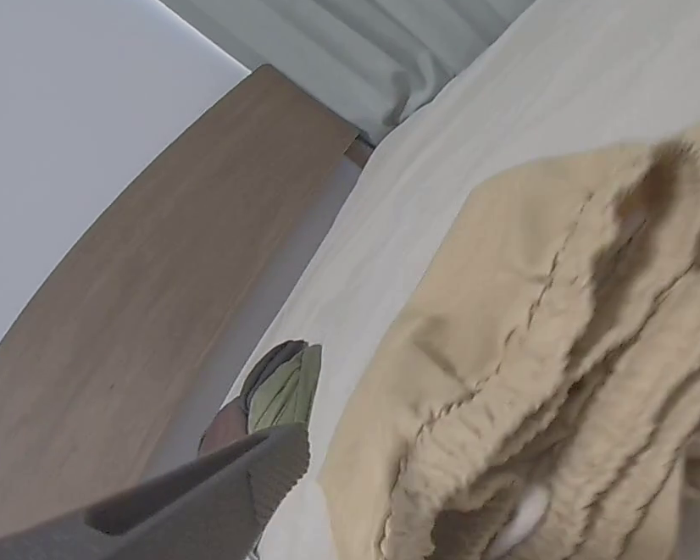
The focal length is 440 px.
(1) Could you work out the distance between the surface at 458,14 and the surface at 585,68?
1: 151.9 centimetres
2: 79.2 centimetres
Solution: 2: 79.2 centimetres
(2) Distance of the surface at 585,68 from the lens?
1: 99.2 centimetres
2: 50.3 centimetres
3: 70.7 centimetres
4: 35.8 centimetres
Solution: 4: 35.8 centimetres
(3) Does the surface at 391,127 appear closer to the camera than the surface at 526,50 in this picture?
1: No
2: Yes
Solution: 1: No
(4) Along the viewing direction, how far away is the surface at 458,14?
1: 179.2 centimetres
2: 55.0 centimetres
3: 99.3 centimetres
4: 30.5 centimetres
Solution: 3: 99.3 centimetres
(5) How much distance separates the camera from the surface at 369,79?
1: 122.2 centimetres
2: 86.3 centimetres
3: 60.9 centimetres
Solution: 1: 122.2 centimetres
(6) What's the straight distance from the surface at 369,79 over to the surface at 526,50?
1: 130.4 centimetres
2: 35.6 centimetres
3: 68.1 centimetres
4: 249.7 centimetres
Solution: 3: 68.1 centimetres
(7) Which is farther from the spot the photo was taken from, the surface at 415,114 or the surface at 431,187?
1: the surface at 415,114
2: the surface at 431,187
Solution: 1: the surface at 415,114
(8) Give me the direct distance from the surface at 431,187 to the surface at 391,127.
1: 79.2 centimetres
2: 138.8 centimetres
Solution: 1: 79.2 centimetres
